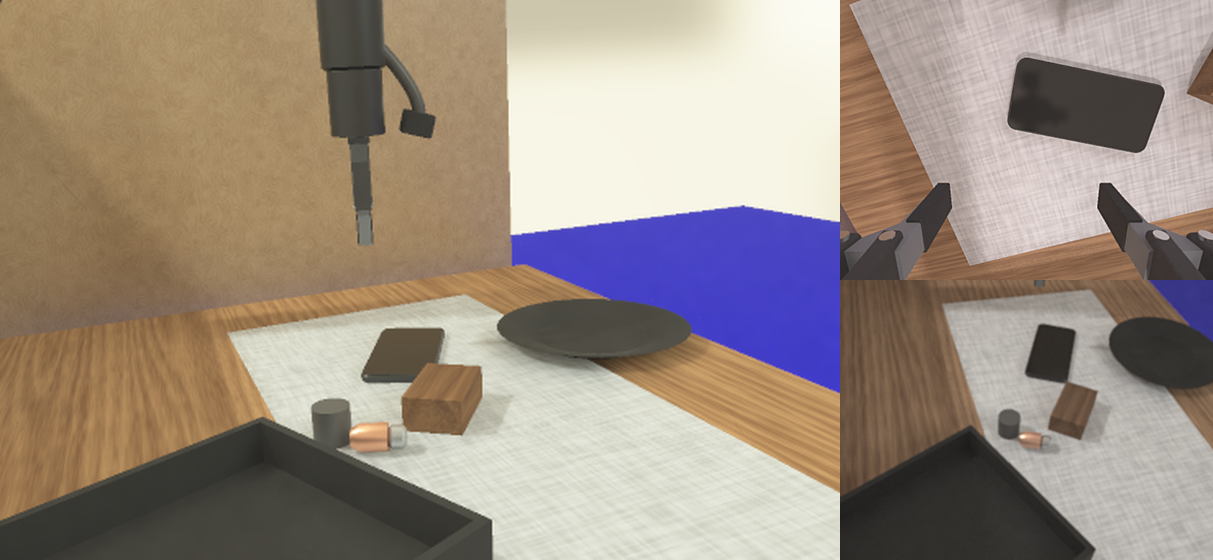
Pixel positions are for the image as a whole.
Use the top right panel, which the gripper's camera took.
Input: Q: fingertip offset to the phone seen at <1083, 105> in gripper frame (m)? Leave out the unit. Use signs: + is right and down and forward.
Output: (0.057, -0.036, 0.108)
